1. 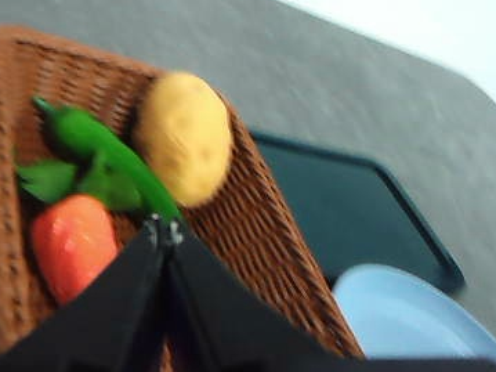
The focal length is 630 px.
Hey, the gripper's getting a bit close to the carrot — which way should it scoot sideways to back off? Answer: Right
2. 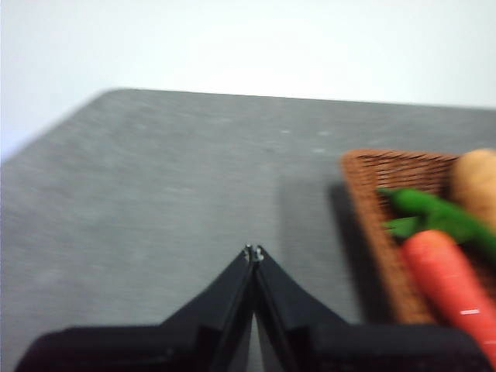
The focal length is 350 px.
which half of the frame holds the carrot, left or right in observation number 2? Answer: Right
